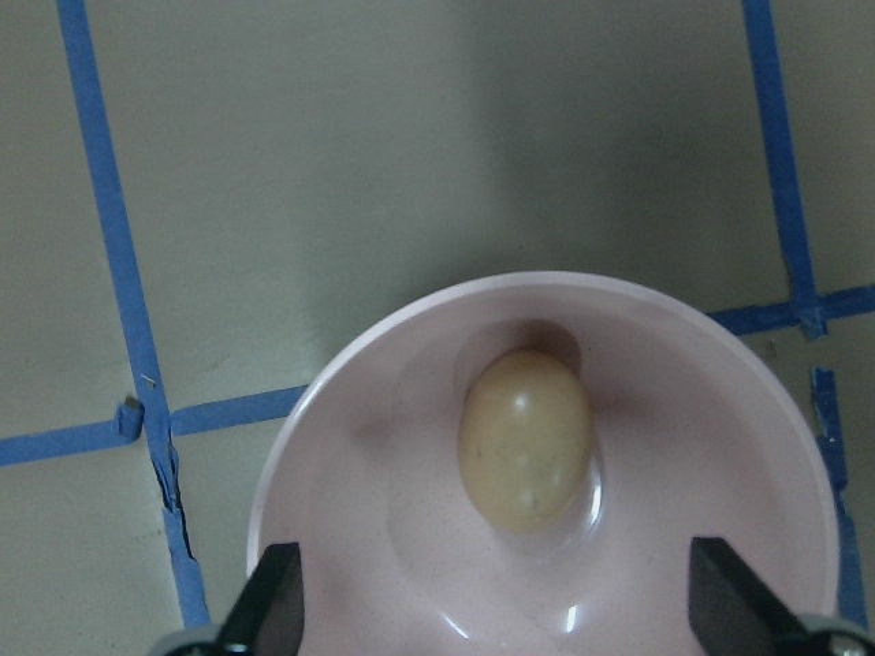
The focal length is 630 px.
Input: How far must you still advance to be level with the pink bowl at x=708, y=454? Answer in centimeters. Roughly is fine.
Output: 3
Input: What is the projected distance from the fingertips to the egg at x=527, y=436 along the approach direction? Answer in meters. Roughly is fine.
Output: 0.03
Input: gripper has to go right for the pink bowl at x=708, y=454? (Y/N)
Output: Y
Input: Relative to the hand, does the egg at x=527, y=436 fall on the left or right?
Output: right
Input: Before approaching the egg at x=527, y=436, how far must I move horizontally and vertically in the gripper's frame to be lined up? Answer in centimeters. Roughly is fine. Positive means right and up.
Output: [1, 2]
